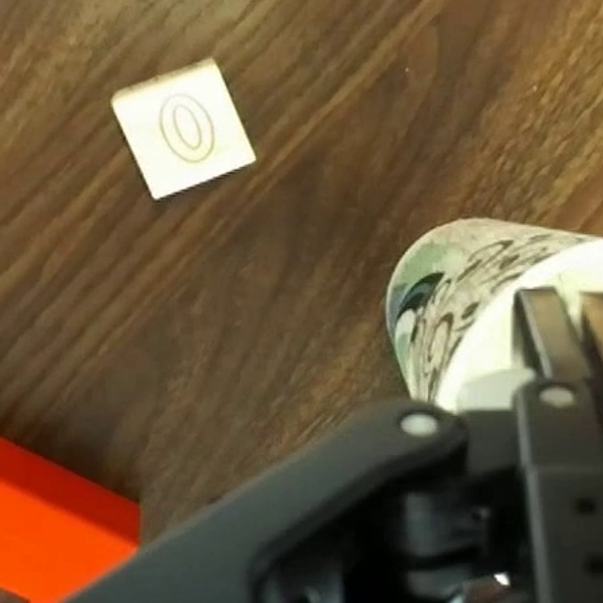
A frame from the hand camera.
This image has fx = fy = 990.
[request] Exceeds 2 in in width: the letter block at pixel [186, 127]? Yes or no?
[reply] no
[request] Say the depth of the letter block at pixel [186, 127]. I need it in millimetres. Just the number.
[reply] 275
